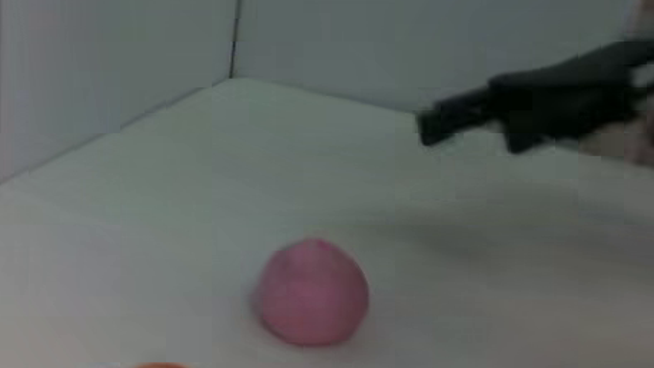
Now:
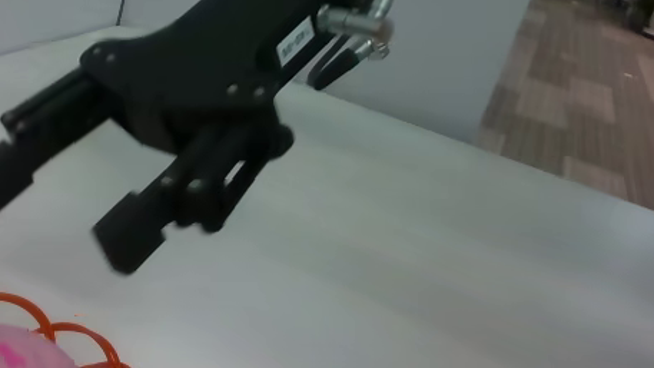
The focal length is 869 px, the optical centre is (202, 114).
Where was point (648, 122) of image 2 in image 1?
out of view
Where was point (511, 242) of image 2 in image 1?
[647, 258]
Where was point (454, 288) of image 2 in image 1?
[591, 313]
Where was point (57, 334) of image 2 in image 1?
out of view
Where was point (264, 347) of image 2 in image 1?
out of view
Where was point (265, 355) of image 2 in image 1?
out of view
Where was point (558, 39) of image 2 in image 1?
out of view
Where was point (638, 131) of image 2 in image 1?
out of view
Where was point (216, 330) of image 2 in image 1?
out of view
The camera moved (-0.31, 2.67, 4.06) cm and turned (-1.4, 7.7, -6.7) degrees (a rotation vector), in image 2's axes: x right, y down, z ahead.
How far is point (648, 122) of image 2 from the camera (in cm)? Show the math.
Same point in image 1: out of view, so can't triangulate
Depth ≈ 305.0 cm
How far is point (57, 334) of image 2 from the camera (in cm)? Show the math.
Same point in image 1: out of view, so can't triangulate
Depth ≈ 39.8 cm
